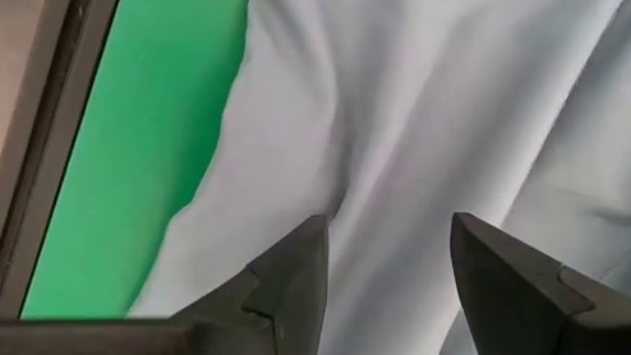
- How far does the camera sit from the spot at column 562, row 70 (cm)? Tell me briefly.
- About 18.4 centimeters.
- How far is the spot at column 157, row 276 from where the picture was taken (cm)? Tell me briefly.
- Around 18.2 centimeters.
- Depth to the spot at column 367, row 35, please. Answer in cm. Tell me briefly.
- Estimated at 17.6 centimeters.
